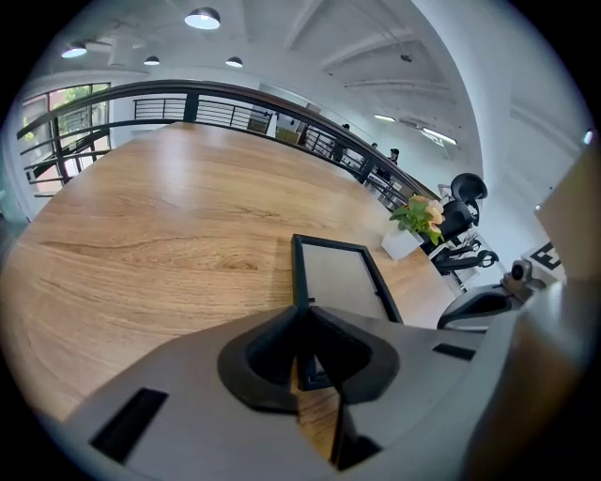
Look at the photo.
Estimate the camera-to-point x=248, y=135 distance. The camera is 21.4 in from point x=248, y=135.
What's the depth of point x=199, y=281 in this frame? The depth is 4.1 in.
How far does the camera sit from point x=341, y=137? Maybe 31.2 in.
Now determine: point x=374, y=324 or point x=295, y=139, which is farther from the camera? Point x=295, y=139 is more distant.
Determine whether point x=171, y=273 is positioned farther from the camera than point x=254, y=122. no
